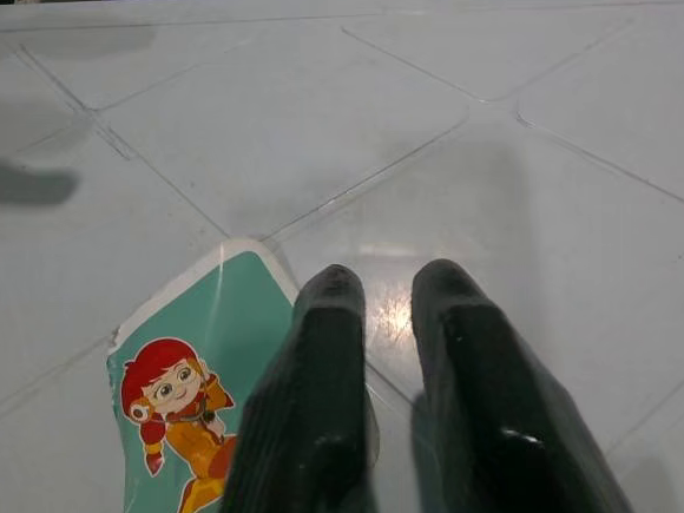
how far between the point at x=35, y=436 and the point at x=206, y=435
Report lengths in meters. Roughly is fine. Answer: 0.05m
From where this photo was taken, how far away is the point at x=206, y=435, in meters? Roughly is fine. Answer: 0.12m
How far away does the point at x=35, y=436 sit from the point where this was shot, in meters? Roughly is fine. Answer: 0.13m
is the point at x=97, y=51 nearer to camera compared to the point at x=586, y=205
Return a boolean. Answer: False
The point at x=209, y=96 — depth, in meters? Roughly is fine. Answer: 0.20m
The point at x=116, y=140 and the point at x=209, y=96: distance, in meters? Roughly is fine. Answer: 0.04m
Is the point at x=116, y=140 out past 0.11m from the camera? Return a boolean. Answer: True
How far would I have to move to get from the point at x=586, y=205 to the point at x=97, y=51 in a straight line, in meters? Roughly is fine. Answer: 0.23m
